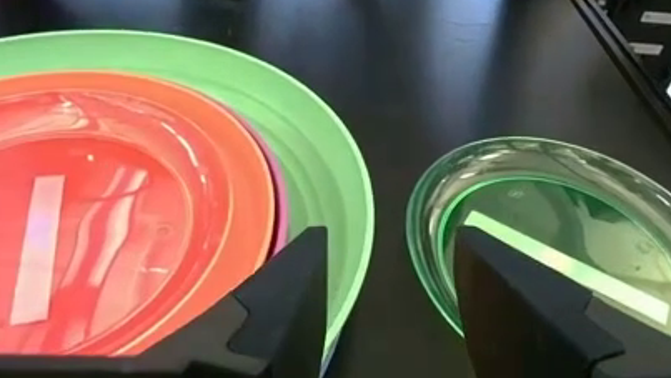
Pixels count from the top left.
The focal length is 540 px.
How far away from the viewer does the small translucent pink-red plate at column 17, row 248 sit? Somewhere near 20.7 centimeters.
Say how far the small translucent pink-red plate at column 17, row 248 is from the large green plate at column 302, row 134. My estimate is 13.5 centimeters.
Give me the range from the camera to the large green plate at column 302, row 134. Looks like 27.5 centimeters.
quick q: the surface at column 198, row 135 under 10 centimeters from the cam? No.
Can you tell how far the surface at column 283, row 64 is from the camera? Somewhere near 37.3 centimeters.
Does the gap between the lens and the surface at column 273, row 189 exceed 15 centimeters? Yes.
